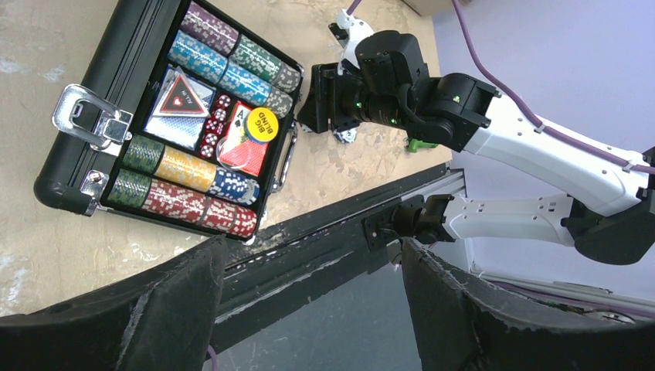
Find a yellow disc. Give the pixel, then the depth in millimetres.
column 263, row 122, 486 mm
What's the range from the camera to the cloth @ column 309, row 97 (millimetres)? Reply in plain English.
I don't see the cloth anywhere in the frame.
